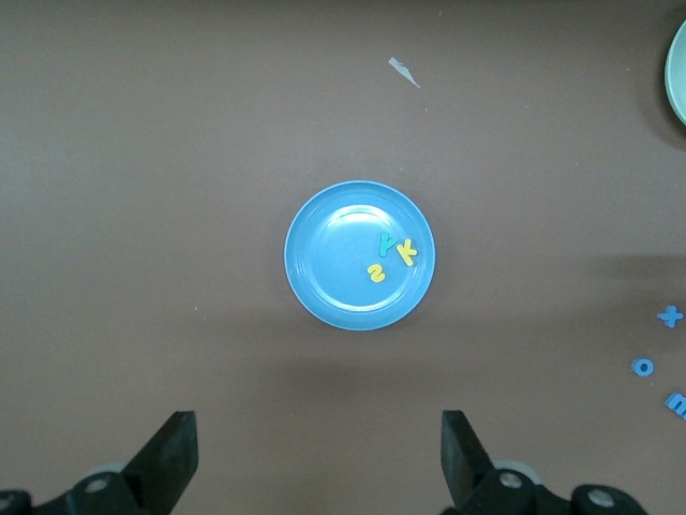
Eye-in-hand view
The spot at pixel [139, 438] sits 59.6 cm from the camera.
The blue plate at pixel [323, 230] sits 56.1 cm from the camera.
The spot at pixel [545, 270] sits 56.7 cm from the camera.
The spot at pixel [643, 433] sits 58.0 cm from the camera.
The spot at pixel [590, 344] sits 57.3 cm from the camera.
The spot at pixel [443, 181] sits 56.2 cm from the camera.
